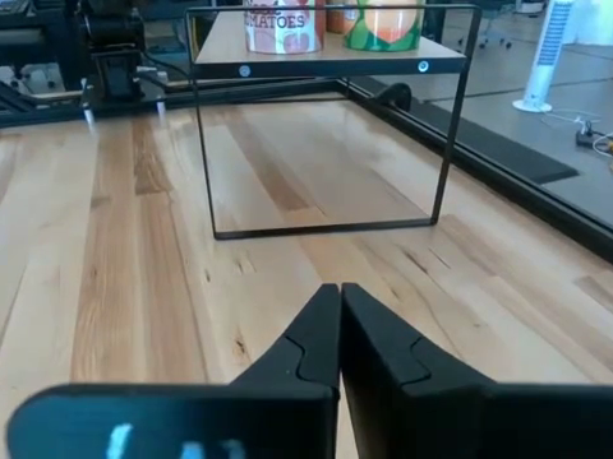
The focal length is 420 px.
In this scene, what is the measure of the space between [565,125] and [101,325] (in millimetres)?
3434

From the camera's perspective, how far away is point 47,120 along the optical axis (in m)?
0.611

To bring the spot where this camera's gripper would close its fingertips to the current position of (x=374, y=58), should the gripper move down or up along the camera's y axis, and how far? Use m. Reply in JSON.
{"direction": "up", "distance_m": 0.144}

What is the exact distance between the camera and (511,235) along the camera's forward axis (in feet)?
1.212

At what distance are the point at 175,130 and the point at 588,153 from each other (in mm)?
2752

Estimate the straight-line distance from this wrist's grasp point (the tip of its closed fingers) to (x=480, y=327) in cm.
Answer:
20.4

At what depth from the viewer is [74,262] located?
33.2 centimetres

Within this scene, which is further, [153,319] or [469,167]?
[469,167]

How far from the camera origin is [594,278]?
0.318 meters

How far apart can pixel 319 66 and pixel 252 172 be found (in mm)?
199

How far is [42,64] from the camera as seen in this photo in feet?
3.173

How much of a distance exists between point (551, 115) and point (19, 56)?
3.372 m

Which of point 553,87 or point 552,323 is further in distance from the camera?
point 553,87

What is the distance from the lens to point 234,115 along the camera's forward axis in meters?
0.642

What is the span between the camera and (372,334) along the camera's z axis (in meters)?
0.075

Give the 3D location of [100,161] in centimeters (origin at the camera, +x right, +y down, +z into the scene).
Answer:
(-25.5, -8.4, 49.9)

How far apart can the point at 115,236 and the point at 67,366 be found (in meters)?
0.144

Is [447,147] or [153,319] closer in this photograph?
[153,319]

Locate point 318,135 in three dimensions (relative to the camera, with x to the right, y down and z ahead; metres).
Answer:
(0.016, -0.130, 0.570)

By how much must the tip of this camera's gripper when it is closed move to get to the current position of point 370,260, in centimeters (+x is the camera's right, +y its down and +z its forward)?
(4.4, 0.7, 22.7)

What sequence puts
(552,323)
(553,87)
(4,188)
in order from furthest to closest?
(553,87) > (4,188) > (552,323)

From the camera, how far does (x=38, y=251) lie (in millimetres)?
343

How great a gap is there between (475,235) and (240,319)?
0.223 m

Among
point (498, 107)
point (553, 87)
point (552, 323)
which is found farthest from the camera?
point (553, 87)

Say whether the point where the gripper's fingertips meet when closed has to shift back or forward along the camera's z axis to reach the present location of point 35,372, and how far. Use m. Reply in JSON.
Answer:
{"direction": "forward", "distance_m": 0.132}

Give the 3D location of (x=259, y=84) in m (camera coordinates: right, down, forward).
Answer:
(-0.083, -0.258, 0.728)

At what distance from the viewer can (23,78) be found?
37.55 inches
